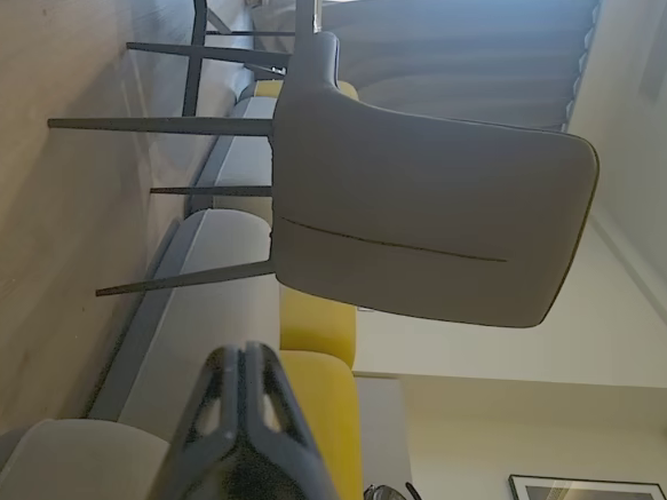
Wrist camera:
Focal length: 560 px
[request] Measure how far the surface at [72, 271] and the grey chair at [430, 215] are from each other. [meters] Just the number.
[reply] 0.71
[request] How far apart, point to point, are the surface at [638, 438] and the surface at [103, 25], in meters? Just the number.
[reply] 3.06
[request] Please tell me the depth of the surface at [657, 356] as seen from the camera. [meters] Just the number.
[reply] 2.97
